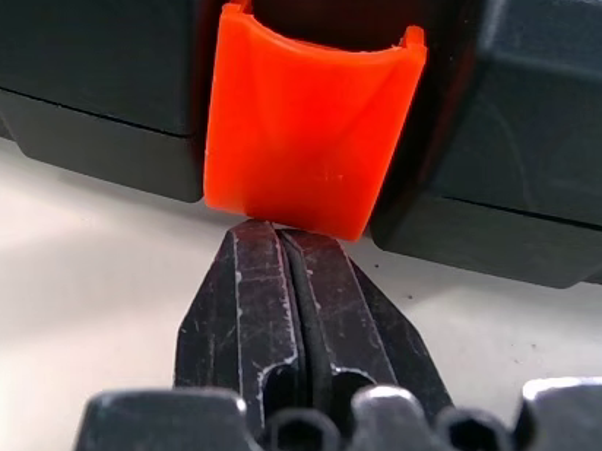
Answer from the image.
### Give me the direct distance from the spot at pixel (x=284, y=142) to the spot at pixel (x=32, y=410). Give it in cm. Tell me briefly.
Close to 6.8 centimeters.

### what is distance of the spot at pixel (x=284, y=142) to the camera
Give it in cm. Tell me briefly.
Approximately 8.3 centimeters.

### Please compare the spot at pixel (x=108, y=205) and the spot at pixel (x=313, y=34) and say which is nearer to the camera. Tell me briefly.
the spot at pixel (x=313, y=34)

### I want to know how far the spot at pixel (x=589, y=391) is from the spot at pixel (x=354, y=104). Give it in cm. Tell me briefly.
Around 4.3 centimeters.

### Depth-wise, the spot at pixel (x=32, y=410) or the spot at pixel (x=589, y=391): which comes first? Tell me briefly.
The spot at pixel (x=589, y=391), it seems.

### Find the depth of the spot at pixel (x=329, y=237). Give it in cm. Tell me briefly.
Roughly 8.9 centimeters from the viewpoint.

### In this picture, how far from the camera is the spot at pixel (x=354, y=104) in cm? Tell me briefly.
About 7.7 centimeters from the camera.

